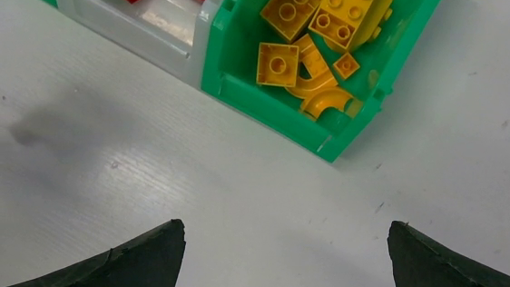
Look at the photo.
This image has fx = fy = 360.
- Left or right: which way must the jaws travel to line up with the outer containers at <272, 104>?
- Left
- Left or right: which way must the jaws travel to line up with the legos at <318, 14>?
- Right
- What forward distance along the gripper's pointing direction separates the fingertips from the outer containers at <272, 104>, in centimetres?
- 13.5 cm
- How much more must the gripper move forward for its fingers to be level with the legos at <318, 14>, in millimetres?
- 173 mm
